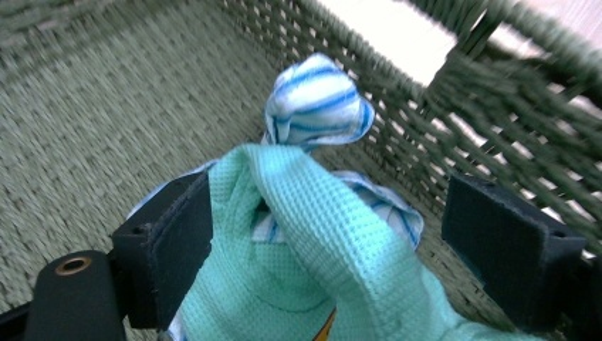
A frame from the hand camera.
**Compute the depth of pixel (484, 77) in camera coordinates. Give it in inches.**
4.0 in

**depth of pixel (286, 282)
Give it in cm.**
15.2 cm

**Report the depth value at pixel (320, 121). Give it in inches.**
5.3 in

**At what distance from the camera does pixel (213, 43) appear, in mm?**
223 mm

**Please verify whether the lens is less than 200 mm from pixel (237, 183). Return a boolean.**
true

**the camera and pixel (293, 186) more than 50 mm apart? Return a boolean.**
true

